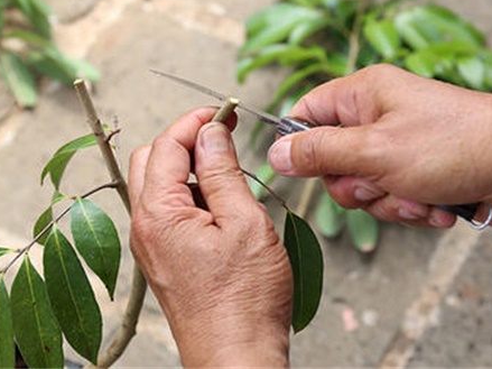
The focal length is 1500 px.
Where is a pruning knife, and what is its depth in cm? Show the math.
Pixel: (300, 126)
Opposite edges: (152, 72), (489, 220)
Span in the image = sqrt((489 - 152)^2 + (220 - 72)^2) = 368 px
Actual span ≈ 17.5 cm
Depth = focal length * actual span / span in the image = 1500 * 17.5 / 368 = 71.3 cm
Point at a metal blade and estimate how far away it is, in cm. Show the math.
Pixel: (220, 98)
Opposite edges: (149, 68), (280, 122)
Span in the image = sqrt((280 - 149)^2 + (122 - 68)^2) = 142 px
Actual span ≈ 6.7 cm
Depth = focal length * actual span / span in the image = 1500 * 6.7 / 142 = 70.8 cm
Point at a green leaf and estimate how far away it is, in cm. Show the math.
Pixel: (72, 296)
Opposite edges: (53, 227), (94, 363)
Span in the image = sqrt((94 - 53)^2 + (363 - 227)^2) = 142 px
Actual span ≈ 6.2 cm
Depth = focal length * actual span / span in the image = 1500 * 6.2 / 142 = 65.5 cm
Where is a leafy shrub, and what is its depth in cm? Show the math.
Pixel: (363, 42)
Opposite edges: (238, 75), (482, 35)
Span in the image = sqrt((482 - 238)^2 + (75 - 35)^2) = 247 px
Actual span ≈ 17.5 cm
Depth = focal length * actual span / span in the image = 1500 * 17.5 / 247 = 106.3 cm
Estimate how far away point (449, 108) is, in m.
0.688
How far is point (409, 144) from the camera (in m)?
0.682
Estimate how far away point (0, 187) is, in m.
1.005
